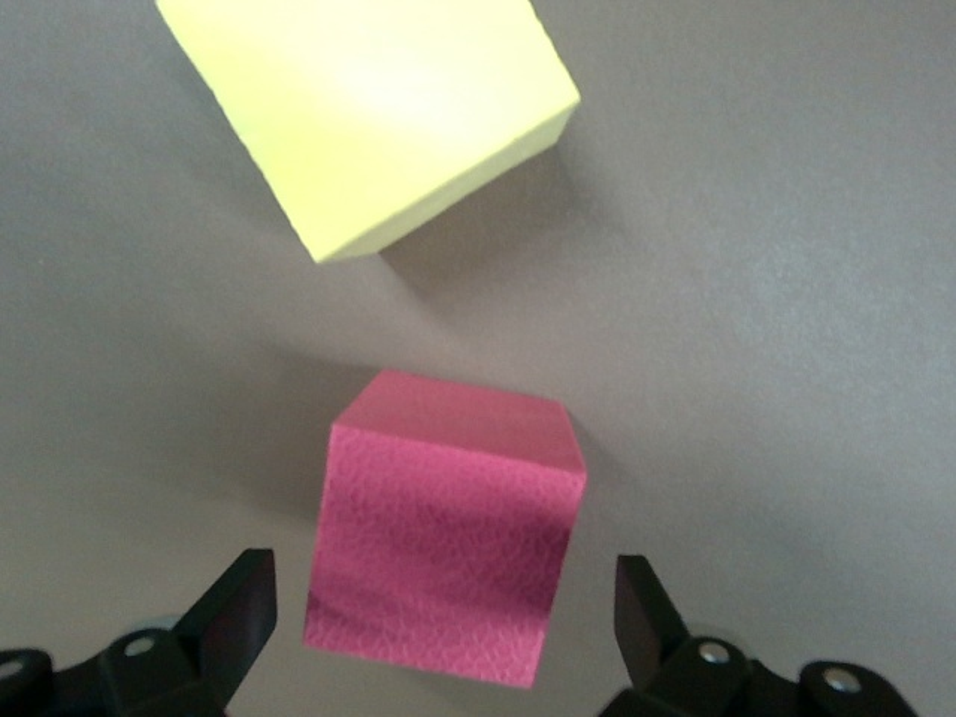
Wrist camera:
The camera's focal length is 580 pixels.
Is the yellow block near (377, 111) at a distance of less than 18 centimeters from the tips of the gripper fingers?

yes

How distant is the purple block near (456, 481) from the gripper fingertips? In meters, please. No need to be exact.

~0.05 meters

